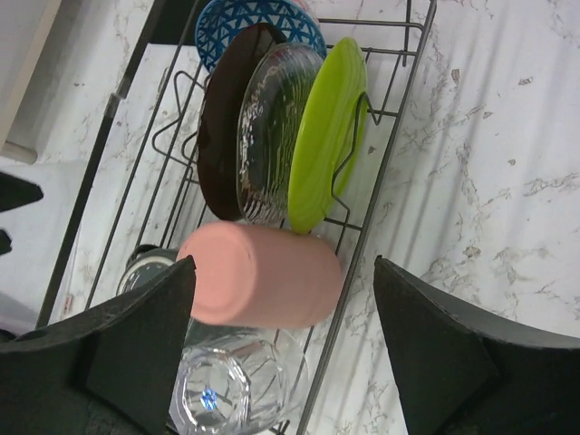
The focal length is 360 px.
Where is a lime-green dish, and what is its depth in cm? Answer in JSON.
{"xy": [327, 126], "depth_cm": 22.0}
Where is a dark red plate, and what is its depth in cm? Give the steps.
Position in the image: (238, 62)
Edge pixels: (210, 209), (255, 24)
Span in pixels = √((255 − 210)² + (209 − 24)²) = 190 px
Actual span ≈ 13.3 cm
Distance = focal length × actual span / span in pixels = 360 × 13.3 / 190 = 25.2 cm
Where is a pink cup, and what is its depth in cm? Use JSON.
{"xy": [265, 276], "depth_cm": 20.3}
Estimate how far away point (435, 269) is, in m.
0.30
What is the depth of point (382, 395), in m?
0.30
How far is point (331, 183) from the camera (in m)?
0.25
